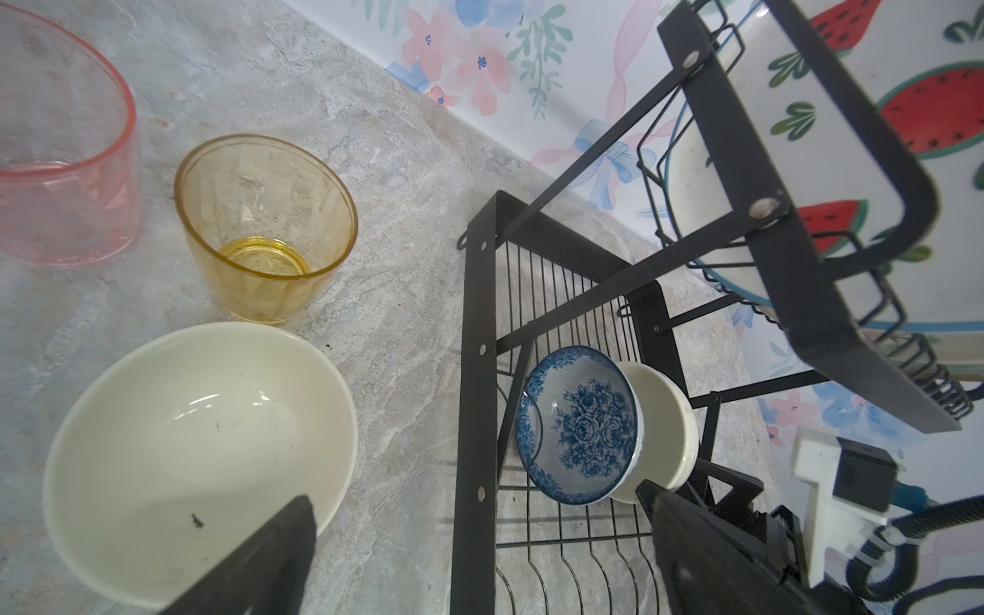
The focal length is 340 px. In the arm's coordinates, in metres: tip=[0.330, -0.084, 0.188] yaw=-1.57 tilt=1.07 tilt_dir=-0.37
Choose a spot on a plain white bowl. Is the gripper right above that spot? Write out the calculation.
Plain white bowl: at (213, 426)
Spot straight below the gripper: (331, 516)
Gap right in the picture ≈ -0.077 m
Gap up in the picture ≈ 0.046 m
Picture right, in the arm's axes = (cos(yaw), sin(yaw)) = (cos(-1.57), sin(-1.57)) = (0.001, -1.000)
Picture up, in the arm's axes = (-sin(yaw), cos(yaw)) = (1.000, 0.001)
Move = gap right * picture right + gap up * picture up = -0.077 * (0.001, -1.000) + 0.046 * (1.000, 0.001) = (0.046, 0.077) m
New position = tip + move = (0.330, -0.084) + (0.046, 0.077) = (0.376, -0.007) m
Distance to move = sqrt(0.046^2 + 0.077^2) = 0.090 m
Lined up (within 0.02 m)? 0.090 >= 0.02, so no
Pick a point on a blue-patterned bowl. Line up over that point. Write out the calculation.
Blue-patterned bowl: at (579, 417)
Spot straight below the gripper: (331, 516)
Gap right in the picture ≈ 0.194 m
Gap up in the picture ≈ 0.073 m
Picture right, in the arm's axes = (cos(yaw), sin(yaw)) = (cos(-1.57), sin(-1.57)) = (0.001, -1.000)
Picture up, in the arm's axes = (-sin(yaw), cos(yaw)) = (1.000, 0.001)
Move = gap right * picture right + gap up * picture up = 0.194 * (0.001, -1.000) + 0.073 * (1.000, 0.001) = (0.073, -0.194) m
New position = tip + move = (0.330, -0.084) + (0.073, -0.194) = (0.403, -0.278) m
Distance to move = sqrt(0.073^2 + (-0.194)^2) = 0.207 m
Lined up before the move (within 0.02 m)? 0.207 >= 0.02, so no
